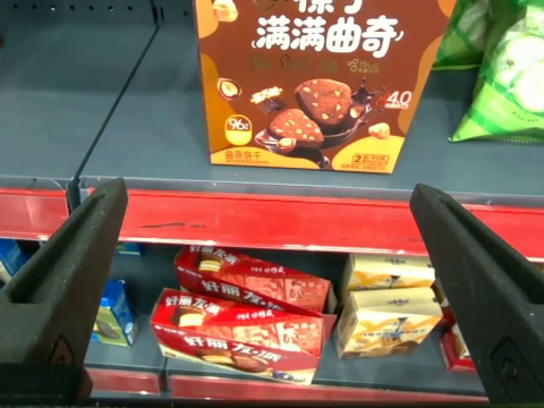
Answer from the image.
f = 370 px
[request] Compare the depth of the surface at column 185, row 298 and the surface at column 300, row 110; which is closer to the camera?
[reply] the surface at column 300, row 110
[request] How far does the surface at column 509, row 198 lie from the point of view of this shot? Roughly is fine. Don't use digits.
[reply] twenty-eight centimetres
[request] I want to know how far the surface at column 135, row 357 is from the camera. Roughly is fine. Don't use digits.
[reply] sixty-one centimetres
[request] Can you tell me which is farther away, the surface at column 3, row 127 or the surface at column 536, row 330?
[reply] the surface at column 3, row 127
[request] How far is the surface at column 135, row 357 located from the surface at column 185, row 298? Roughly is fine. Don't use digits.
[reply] sixteen centimetres
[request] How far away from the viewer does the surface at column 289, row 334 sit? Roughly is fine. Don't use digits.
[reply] fifty-three centimetres
